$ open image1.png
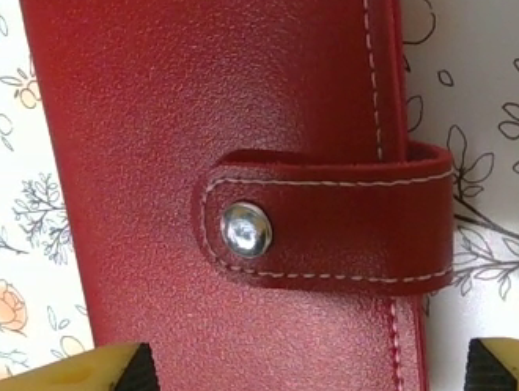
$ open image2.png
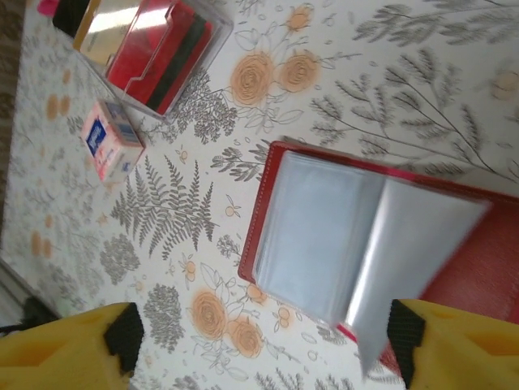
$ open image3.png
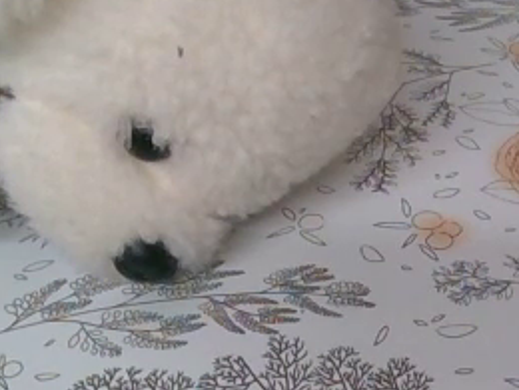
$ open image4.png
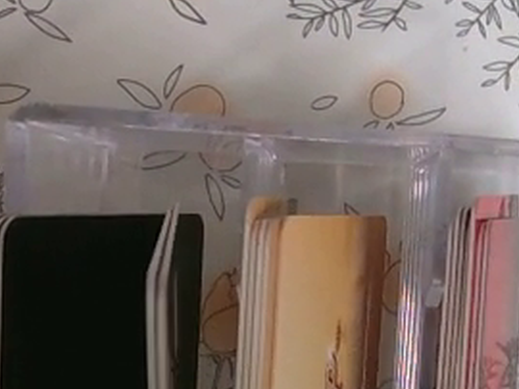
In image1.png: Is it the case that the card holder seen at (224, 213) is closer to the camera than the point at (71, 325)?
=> yes
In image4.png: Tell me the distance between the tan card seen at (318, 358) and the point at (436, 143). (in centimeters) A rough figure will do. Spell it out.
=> seven centimetres
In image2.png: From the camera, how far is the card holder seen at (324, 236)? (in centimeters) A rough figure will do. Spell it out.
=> nineteen centimetres
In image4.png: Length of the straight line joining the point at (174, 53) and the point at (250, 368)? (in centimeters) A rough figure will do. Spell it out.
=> nine centimetres
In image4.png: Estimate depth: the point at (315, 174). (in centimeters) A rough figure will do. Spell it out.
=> seventeen centimetres
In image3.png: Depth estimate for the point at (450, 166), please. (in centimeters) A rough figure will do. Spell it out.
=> twenty-six centimetres
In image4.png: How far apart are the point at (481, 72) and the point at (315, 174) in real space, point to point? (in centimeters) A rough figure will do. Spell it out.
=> five centimetres
